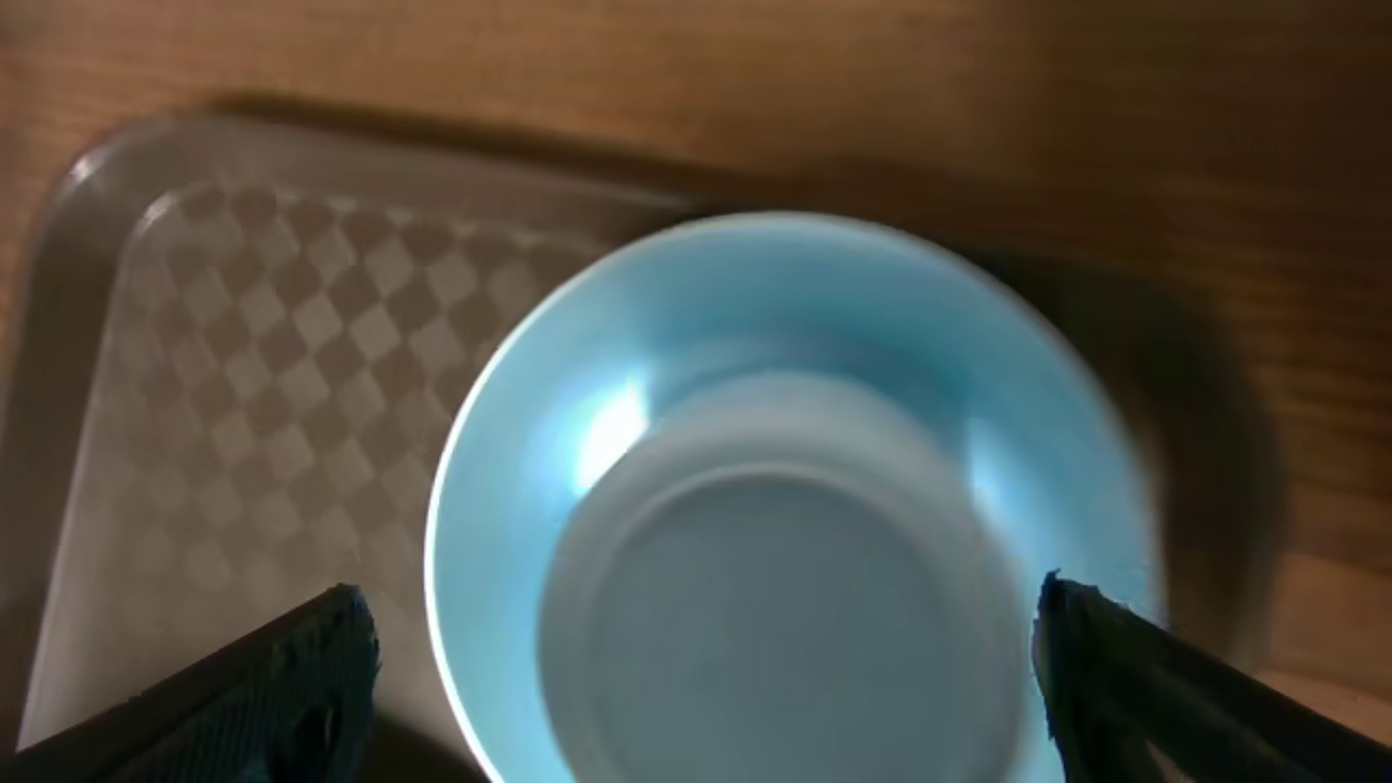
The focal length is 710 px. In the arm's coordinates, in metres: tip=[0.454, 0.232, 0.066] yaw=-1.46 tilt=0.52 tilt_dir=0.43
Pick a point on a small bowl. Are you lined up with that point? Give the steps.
Small bowl: pixel (788, 523)
Going straight down, the gripper lands at: (739, 564)
Error right in the picture ≈ 0.011 m
Error up in the picture ≈ 0.010 m
Picture right, in the arm's axes = (cos(yaw), sin(yaw)) = (cos(-1.46), sin(-1.46)) = (0.111, -0.994)
Picture up, in the arm's axes = (-sin(yaw), cos(yaw)) = (0.994, 0.111)
Move = error right * picture right + error up * picture up = 0.011 * (0.111, -0.994) + 0.010 * (0.994, 0.111) = (0.011, -0.010) m
Goal = tip + move = (0.454, 0.232) + (0.011, -0.010) = (0.465, 0.222) m
Length of the move = sqrt(0.011^2 + (-0.010)^2) = 0.015 m
Lined up (within 0.02 m)? 0.015 < 0.02, so yes
